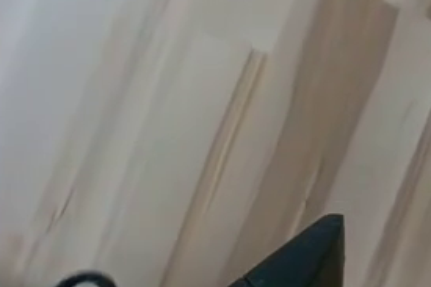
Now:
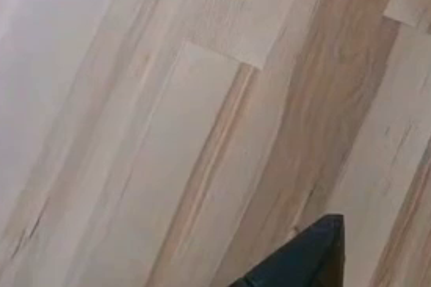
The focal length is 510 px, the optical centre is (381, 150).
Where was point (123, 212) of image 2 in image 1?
[146, 190]
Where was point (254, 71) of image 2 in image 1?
[263, 57]
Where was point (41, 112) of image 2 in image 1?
[65, 98]
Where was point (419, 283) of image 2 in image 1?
[420, 248]
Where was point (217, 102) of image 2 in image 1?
[230, 86]
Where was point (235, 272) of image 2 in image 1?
[253, 242]
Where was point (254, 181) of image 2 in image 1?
[267, 158]
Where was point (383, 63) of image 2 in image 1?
[384, 47]
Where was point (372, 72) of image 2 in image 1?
[374, 56]
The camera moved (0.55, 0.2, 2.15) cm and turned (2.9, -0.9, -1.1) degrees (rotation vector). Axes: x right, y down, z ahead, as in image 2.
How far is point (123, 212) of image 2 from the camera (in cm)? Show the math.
Match in image 1: (146, 190)
Lens distortion: small
With the camera's turn undone = (146, 190) rotated by (-2.9, 0.9, 1.1) degrees = (154, 211)
Shift in x = 154 - 123 = 31 px
Pixels from centre = 154 - 381 = -227 px
Depth = (focal length * move right - pixels from centre * move ahead) / shift = (510 * 0.55 - (-227) * 2.15) / 31 = (280.5 - (-488.05)) / 31 = 768.55 / 31 = 24.8 cm
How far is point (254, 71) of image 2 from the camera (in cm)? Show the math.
Match in image 1: (263, 57)
Lens distortion: small
With the camera's turn undone = (263, 57) rotated by (-2.9, 0.9, 1.1) degrees = (274, 82)
Shift in x = 274 - 254 = 20 px
Pixels from centre = 274 - 381 = -107 px
Depth = (focal length * move right - pixels from centre * move ahead) / shift = (510 * 0.55 - (-107) * 2.15) / 20 = (280.5 - (-230.05)) / 20 = 510.55 / 20 = 25.5 cm
